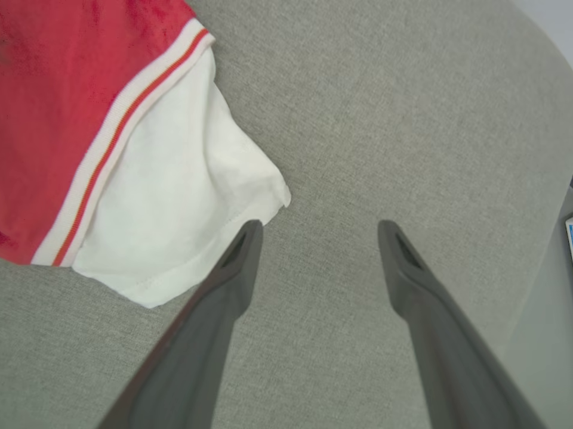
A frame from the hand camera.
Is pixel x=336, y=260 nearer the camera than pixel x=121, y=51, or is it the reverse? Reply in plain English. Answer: Pixel x=121, y=51 is closest.
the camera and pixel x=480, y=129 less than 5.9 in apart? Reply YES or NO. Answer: NO
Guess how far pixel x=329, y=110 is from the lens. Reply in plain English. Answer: I'd estimate 8.0 in.
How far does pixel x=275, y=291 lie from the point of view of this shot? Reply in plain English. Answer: The depth is 8.1 in.
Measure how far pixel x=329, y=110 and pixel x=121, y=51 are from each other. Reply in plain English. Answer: Roughly 5.1 in in a straight line.
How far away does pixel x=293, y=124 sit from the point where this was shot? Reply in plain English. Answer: Close to 7.8 in.
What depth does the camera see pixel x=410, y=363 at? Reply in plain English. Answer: Roughly 9.0 in from the viewpoint.
